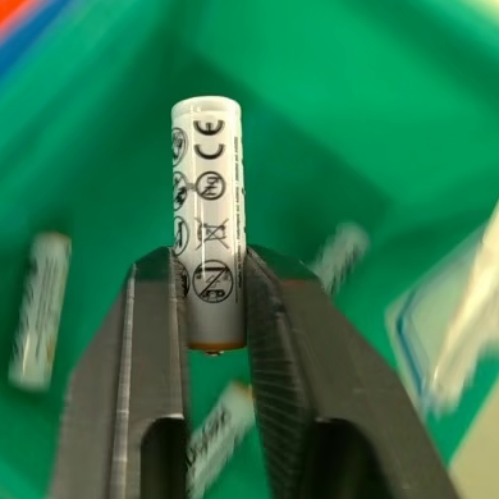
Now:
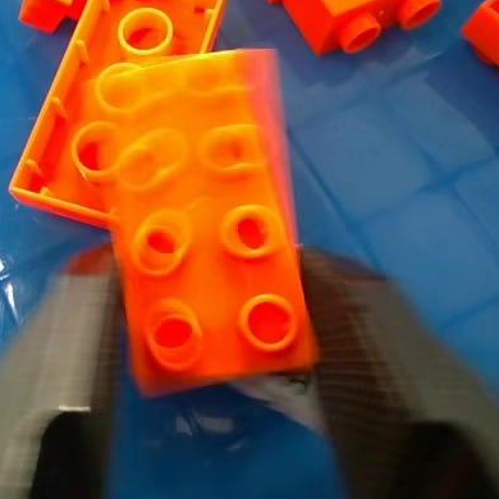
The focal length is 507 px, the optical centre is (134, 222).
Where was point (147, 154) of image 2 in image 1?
out of view
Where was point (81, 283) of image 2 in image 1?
moved
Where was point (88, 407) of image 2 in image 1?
on the gripper
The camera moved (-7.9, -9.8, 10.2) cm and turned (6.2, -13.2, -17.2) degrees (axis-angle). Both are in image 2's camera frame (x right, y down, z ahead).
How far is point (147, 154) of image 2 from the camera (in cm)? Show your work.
Match in image 1: out of view, so can't triangulate
Estimated depth ≈ 9.5 cm
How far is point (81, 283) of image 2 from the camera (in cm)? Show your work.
Match in image 1: it moved, so can't triangulate
Estimated depth ≈ 8.1 cm
